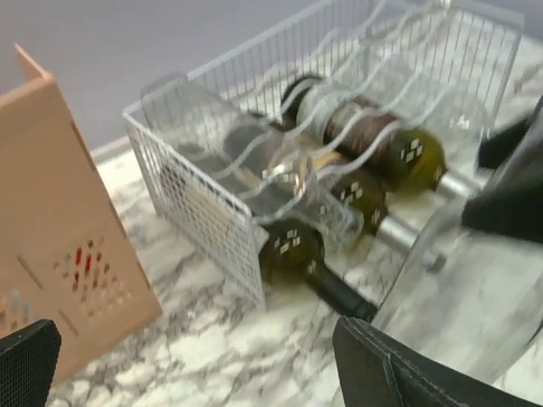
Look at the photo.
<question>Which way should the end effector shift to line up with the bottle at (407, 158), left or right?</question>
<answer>Right.</answer>
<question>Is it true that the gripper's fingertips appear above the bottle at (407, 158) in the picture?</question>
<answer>No.</answer>
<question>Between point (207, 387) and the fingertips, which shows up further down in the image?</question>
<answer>Point (207, 387).</answer>
